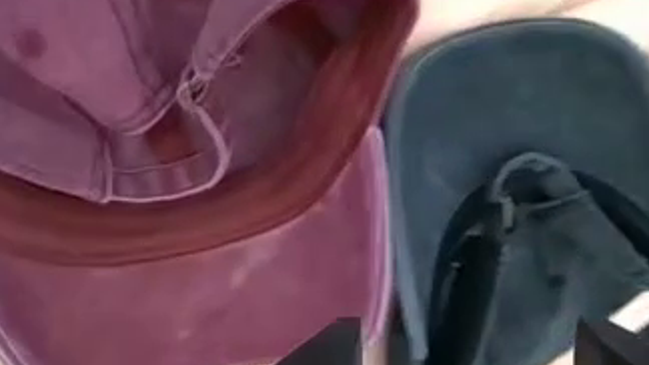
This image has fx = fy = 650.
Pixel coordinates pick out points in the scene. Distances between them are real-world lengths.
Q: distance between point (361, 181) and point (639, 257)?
approximately 17.7 cm
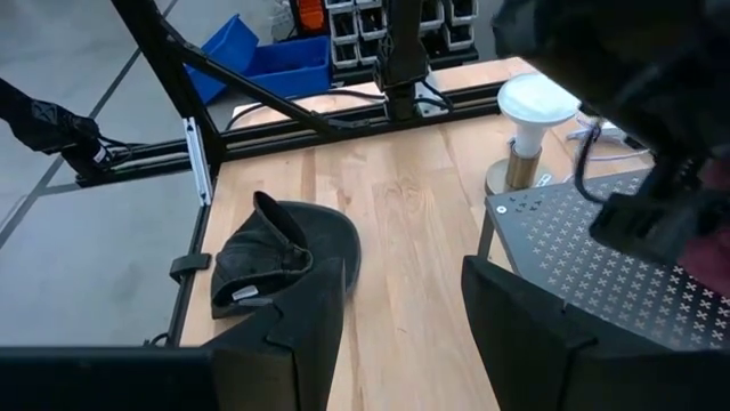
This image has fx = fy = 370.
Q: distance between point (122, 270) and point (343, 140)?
approximately 149.2 cm
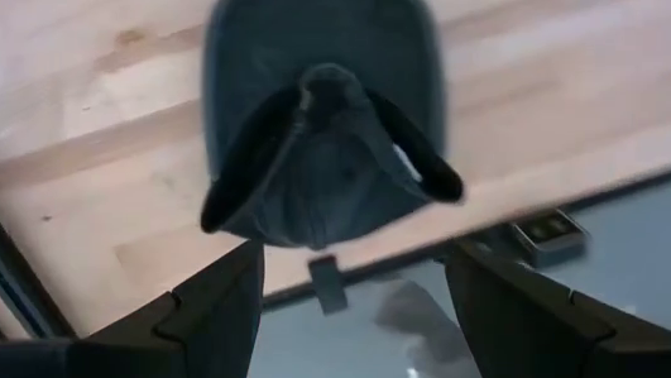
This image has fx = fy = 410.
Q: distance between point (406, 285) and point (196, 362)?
approximately 35.1 cm
